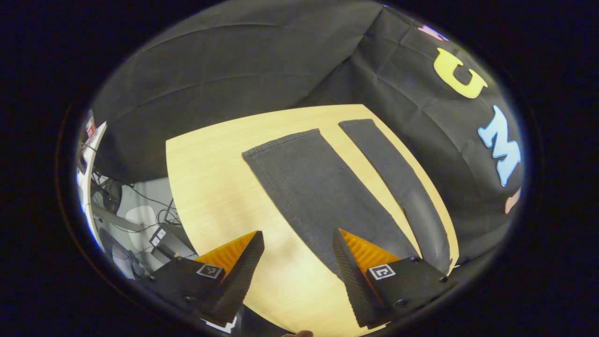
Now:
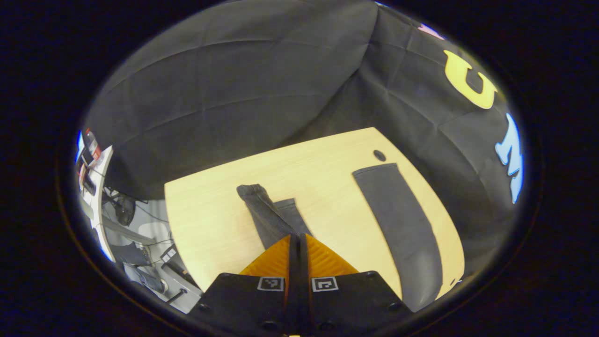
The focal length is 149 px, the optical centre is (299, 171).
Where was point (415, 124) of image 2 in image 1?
[401, 105]
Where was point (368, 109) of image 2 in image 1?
[357, 91]
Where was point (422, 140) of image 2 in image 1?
[406, 119]
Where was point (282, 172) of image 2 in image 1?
[291, 127]
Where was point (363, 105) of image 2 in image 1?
[353, 87]
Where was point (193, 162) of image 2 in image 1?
hidden
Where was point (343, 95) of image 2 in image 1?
[333, 78]
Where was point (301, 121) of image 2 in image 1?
[292, 99]
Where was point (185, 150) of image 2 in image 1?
[179, 123]
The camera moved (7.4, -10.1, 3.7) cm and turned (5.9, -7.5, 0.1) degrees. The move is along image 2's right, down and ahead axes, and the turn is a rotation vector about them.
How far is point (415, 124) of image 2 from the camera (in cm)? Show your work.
Match in image 1: (401, 105)
Lens distortion: too large to triangulate
Estimated depth: about 60.2 cm
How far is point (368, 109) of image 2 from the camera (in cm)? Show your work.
Match in image 1: (357, 91)
Lens distortion: too large to triangulate
Estimated depth: about 88.1 cm
